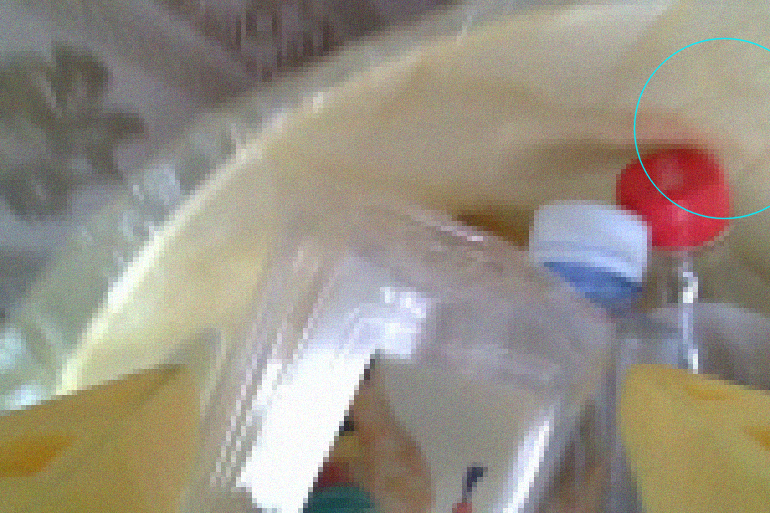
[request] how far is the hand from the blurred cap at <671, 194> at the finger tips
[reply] Roughly 0.101 m.
